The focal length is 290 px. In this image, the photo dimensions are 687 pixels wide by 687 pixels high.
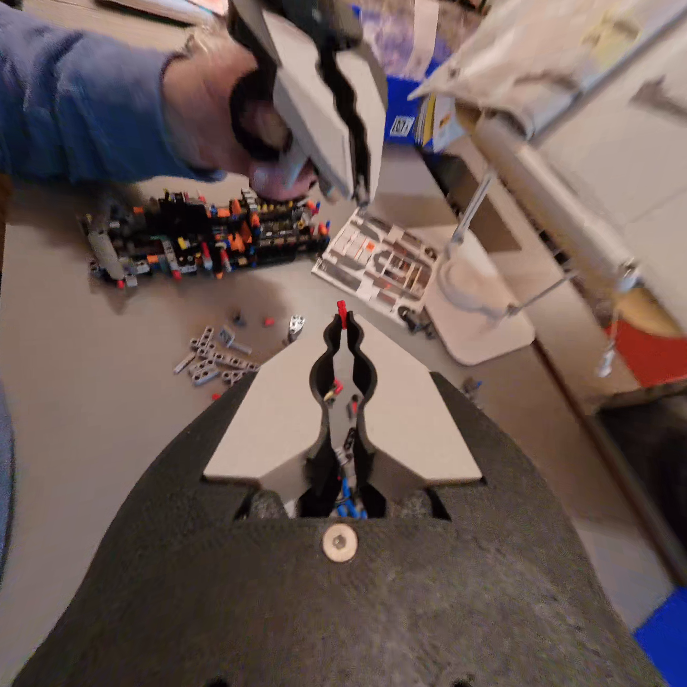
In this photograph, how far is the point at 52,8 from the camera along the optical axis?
1.406 ft

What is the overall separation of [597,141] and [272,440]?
0.35 meters

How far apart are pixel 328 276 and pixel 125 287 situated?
8.46 inches

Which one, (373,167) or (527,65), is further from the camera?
(527,65)

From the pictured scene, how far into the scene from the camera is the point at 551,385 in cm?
40.1

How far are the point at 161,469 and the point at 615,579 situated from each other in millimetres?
468

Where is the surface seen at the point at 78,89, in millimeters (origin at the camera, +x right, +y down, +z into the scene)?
(-197, -189, 215)

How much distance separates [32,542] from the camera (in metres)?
0.20

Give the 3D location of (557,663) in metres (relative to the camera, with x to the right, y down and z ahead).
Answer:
(0.028, 0.042, 0.038)

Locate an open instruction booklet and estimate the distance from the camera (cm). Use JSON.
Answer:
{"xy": [378, 263], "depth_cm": 40.0}

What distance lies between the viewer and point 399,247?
0.42m

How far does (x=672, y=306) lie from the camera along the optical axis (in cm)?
23.1

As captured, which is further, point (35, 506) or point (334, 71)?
point (35, 506)

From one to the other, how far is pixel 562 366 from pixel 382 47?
531 mm

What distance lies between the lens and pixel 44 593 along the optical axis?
0.19 meters

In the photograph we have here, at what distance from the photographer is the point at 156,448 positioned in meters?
0.24

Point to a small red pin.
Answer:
(342,312)

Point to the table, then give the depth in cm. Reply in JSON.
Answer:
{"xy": [93, 409], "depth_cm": 23.7}

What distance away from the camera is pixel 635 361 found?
65.59 inches

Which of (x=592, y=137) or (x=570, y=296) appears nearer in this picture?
(x=592, y=137)
